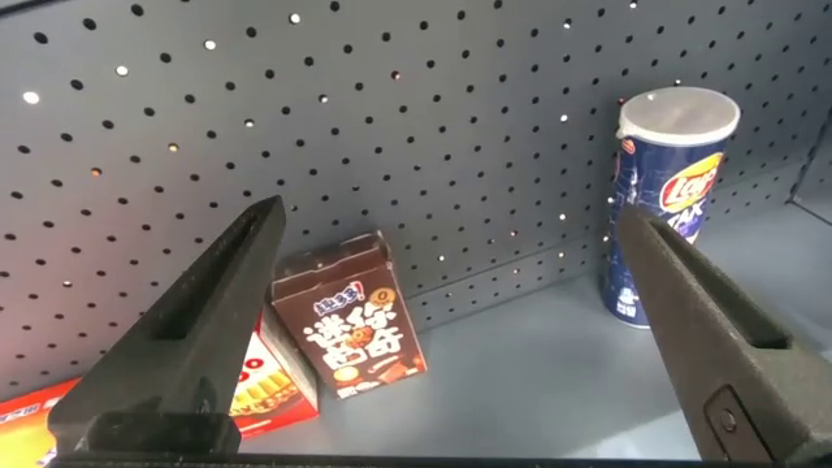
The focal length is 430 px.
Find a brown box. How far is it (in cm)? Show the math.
Position in the image: (347, 329)
Opposite edges: (291, 335), (402, 299)
Apparent span = √((402 - 291)² + (335 - 299)²) = 117 px
True span ≈ 9.2 cm
Distance from the camera = focal length · true span / apparent span = 430 · 9.2 / 117 = 33.8 cm
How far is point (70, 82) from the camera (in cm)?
23.5
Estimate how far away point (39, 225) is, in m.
0.277
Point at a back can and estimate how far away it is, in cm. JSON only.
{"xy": [666, 195], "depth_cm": 29.9}
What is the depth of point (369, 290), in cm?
32.9
